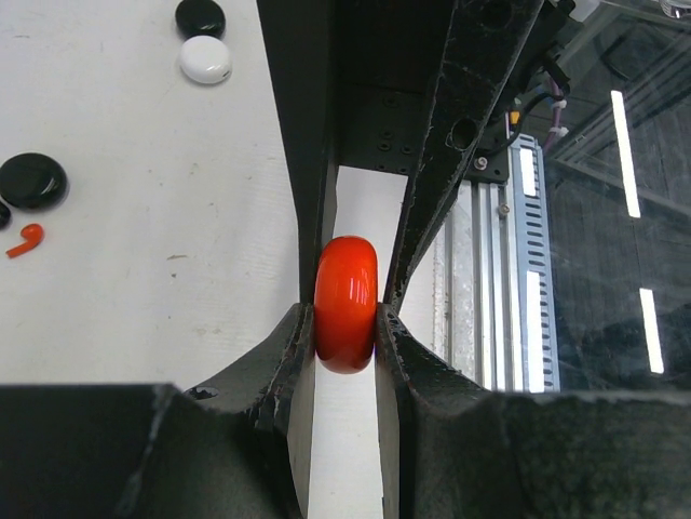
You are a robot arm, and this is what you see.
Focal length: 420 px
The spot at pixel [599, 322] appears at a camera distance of 17 in.
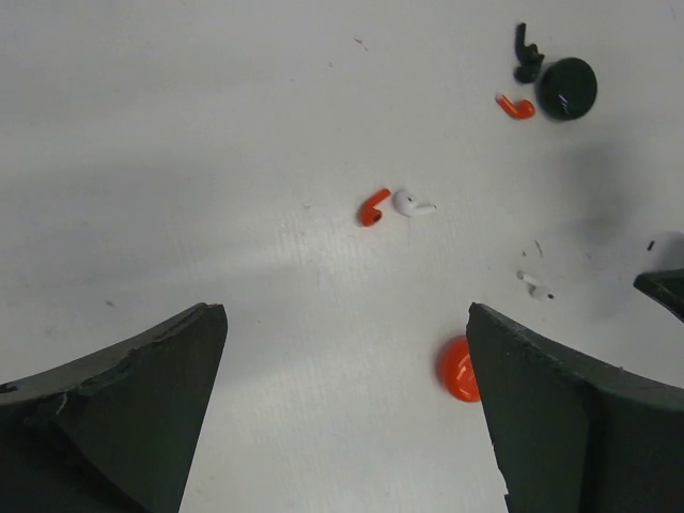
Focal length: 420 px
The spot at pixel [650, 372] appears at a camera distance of 16 in.
